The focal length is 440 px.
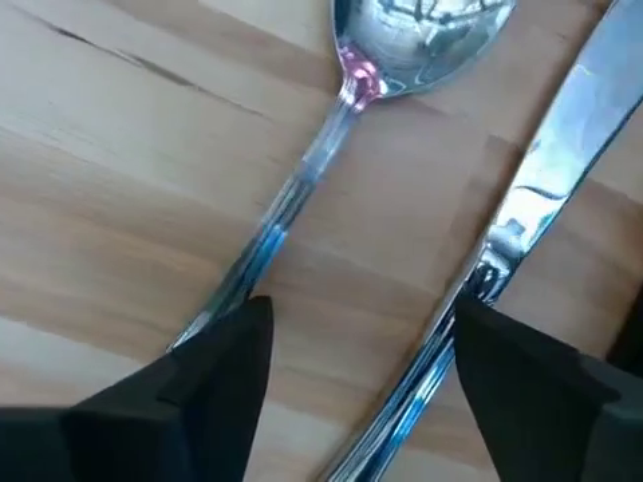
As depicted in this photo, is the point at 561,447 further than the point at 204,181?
No

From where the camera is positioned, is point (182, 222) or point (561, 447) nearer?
point (561, 447)

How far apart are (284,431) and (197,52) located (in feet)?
0.33

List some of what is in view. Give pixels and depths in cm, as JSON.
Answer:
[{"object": "silver spoon", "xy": [340, 121], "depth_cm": 10.8}, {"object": "knife", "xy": [541, 201], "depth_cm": 11.3}]

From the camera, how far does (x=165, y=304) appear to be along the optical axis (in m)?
0.11

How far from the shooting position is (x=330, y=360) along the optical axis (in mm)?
118

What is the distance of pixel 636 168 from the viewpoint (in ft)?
0.38

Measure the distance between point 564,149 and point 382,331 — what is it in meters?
0.07

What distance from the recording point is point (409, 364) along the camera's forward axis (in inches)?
4.74

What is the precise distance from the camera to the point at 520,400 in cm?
7.4

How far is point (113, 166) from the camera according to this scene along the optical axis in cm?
10.6

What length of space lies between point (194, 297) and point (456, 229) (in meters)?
0.07

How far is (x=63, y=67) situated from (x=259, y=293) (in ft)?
0.23

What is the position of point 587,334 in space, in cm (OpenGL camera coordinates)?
(7.7, -2.7, -12.3)

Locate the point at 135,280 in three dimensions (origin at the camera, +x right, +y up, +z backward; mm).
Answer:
(-47, -10, -111)

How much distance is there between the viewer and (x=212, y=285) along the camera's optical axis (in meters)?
0.11

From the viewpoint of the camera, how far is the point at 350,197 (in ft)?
0.37

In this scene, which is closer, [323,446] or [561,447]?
[561,447]
